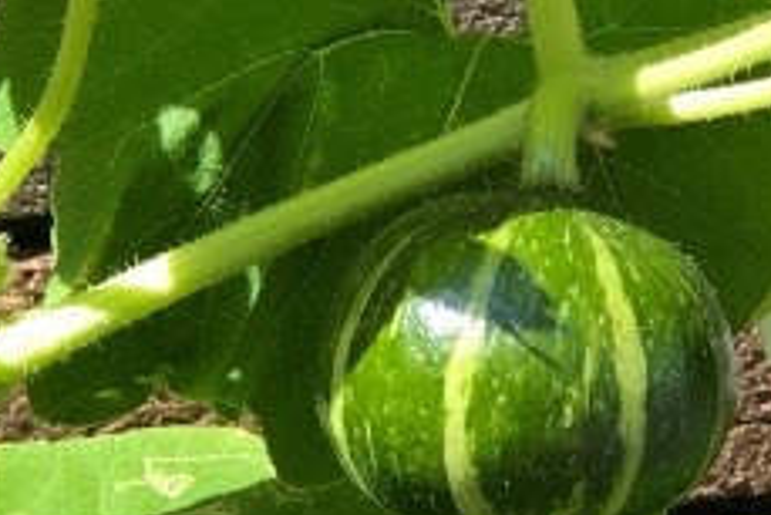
Prompt: Depth estimate for the green striped pumpkin, please.
(A) 878 millimetres
(B) 481 millimetres
Response: A

